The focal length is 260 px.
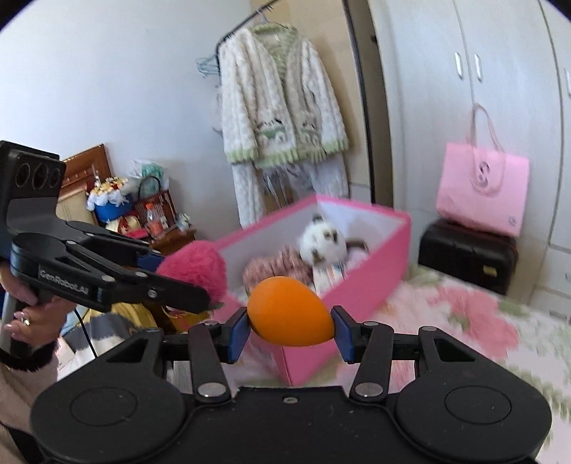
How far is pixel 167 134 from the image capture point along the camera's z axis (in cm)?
129.7

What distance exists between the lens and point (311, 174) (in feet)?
4.278

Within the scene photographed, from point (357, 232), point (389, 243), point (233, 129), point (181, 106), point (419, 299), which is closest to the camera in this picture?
point (389, 243)

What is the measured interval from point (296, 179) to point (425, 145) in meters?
0.830

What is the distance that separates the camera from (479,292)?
0.353 meters

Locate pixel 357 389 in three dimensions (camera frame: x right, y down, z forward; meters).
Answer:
(0.016, 0.032, 0.056)

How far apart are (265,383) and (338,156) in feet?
3.860

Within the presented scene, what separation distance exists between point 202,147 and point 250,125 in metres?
0.653

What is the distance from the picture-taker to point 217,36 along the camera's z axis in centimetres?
118.4

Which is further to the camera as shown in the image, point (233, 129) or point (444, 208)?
point (233, 129)

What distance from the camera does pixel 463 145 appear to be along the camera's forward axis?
71.1 cm

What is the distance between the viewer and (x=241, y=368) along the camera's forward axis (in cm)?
31.6

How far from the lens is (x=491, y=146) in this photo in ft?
2.188

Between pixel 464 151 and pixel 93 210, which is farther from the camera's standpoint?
pixel 93 210

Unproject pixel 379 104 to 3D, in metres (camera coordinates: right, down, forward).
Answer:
(0.431, -0.723, 1.084)

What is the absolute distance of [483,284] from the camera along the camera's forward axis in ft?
2.278

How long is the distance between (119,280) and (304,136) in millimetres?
1087

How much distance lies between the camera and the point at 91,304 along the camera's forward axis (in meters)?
0.109

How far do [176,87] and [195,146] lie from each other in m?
0.388

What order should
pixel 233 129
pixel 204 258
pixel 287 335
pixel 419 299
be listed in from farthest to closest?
pixel 233 129, pixel 419 299, pixel 204 258, pixel 287 335

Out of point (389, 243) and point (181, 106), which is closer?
point (389, 243)

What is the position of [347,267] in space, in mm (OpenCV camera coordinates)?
(91, 22, 414)

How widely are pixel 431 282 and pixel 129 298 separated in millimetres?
428
